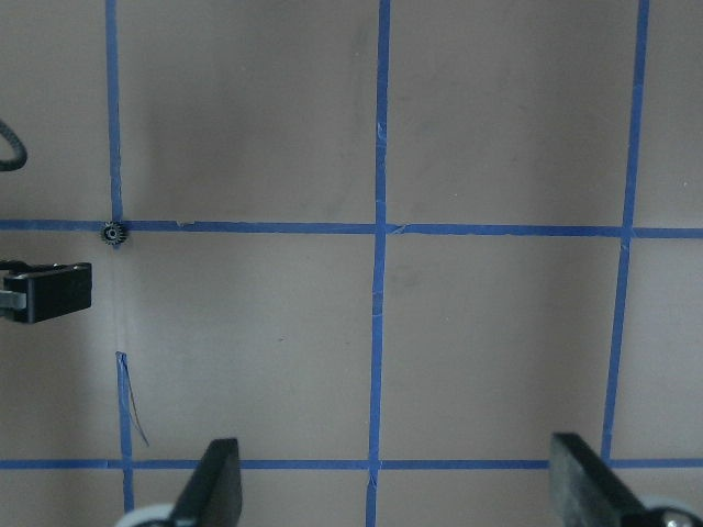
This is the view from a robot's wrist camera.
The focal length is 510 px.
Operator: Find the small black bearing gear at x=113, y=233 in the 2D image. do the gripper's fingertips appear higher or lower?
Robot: lower
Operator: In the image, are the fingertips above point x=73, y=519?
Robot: yes
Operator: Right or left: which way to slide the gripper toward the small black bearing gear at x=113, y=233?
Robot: left
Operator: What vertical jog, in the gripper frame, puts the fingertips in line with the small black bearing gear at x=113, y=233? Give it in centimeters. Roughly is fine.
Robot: 5 centimeters up
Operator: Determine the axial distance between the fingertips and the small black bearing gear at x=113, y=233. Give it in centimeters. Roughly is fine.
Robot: 32 centimeters
